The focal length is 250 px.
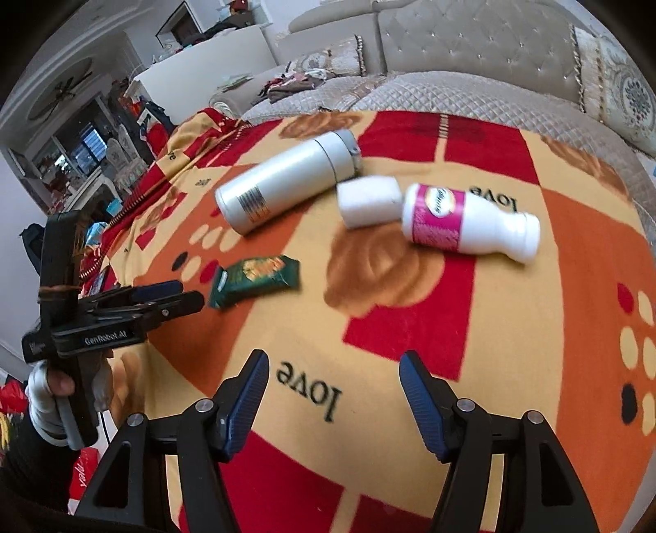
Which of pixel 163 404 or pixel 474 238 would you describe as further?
pixel 163 404

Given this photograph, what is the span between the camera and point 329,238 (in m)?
0.24

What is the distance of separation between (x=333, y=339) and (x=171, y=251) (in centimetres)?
30.8

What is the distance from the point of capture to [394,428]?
13.8 centimetres

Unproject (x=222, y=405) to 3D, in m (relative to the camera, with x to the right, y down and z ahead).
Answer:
(-0.037, 0.040, 0.076)

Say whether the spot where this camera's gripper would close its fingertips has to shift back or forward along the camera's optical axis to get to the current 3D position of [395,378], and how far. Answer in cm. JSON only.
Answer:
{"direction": "forward", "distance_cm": 2.7}

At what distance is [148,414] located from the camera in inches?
7.57

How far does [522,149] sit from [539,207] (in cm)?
13.7

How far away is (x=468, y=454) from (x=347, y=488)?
0.11m

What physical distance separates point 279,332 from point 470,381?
148 millimetres

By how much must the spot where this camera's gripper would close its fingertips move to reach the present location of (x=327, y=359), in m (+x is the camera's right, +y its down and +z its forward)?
(-0.003, 0.013, 0.048)

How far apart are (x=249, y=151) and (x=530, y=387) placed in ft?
1.89

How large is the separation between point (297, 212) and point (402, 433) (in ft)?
0.80

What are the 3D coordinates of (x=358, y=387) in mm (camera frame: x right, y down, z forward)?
(19, 64, 160)

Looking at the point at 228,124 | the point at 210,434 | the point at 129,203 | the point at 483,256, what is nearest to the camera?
the point at 210,434

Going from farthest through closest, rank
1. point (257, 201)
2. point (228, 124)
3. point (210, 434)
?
point (228, 124)
point (257, 201)
point (210, 434)

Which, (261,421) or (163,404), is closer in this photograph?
(261,421)

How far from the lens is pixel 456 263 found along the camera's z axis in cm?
18.5

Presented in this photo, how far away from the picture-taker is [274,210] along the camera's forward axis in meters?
0.26

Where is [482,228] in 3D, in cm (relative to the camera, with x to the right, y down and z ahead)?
(10.9, -4.5, 15.3)

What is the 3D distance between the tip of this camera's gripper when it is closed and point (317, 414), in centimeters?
5.6

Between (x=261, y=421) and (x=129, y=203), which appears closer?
(x=261, y=421)

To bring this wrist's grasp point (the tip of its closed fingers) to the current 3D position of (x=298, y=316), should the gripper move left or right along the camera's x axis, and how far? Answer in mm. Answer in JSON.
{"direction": "left", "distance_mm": 27}

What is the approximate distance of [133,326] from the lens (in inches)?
5.01

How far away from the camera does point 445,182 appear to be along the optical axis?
0.24 m

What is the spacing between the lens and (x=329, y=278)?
215 mm

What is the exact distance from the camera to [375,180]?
0.713ft
